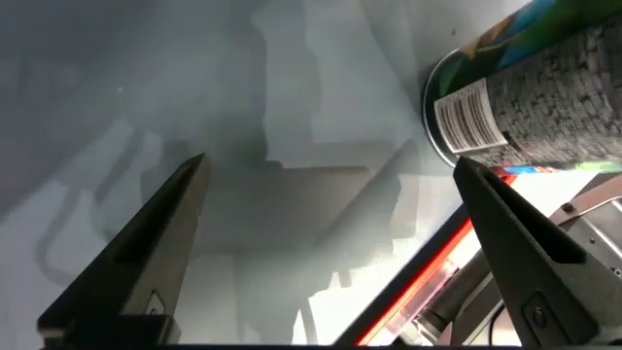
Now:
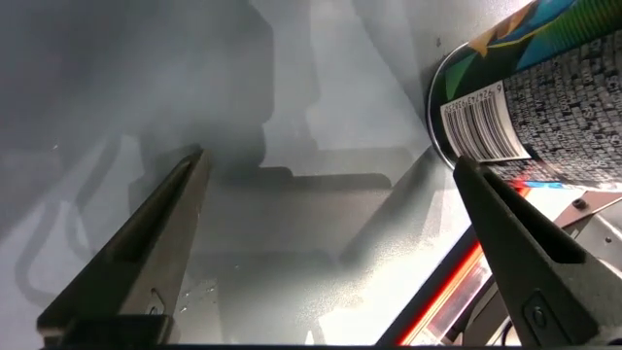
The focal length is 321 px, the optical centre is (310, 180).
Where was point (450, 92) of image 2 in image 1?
[443, 89]
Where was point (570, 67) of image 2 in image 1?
[536, 66]
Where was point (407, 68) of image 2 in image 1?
[408, 69]
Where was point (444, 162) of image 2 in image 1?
[436, 154]
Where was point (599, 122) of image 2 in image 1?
[557, 109]
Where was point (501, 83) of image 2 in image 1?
[484, 79]
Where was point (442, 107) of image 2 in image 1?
[436, 102]
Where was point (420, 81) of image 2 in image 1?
[417, 79]
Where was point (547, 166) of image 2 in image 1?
[521, 150]
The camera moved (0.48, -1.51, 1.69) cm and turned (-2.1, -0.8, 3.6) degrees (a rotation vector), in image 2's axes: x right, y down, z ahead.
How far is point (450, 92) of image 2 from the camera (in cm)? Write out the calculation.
Match in image 1: (443, 89)
Lens distortion: small
With the camera's turn undone = (443, 89) rotated by (2.1, 0.8, -3.6) degrees = (443, 67)
Parallax in y = 67 - 92 = -25 px
Pixels from centre = 67 - 180 = -113 px
Depth = (focal length * move down - pixels from centre * move ahead) / parallax = (321 * (-1.51) - (-113) * 1.69) / (-25) = (-484.71 - (-190.97)) / (-25) = -293.74 / (-25) = 11.7 cm
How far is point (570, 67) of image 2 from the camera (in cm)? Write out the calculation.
Match in image 1: (536, 66)
Lens distortion: small
With the camera's turn undone = (536, 66) rotated by (2.1, 0.8, -3.6) degrees = (538, 37)
Parallax in x = 538 - 570 = -32 px
Pixels from centre = 538 - 310 = 228 px
Depth = (focal length * move right - pixels from centre * move ahead) / parallax = (321 * 0.48 - 228 * 1.69) / (-32) = (154.08 - 385.32) / (-32) = -231.24 / (-32) = 7.2 cm
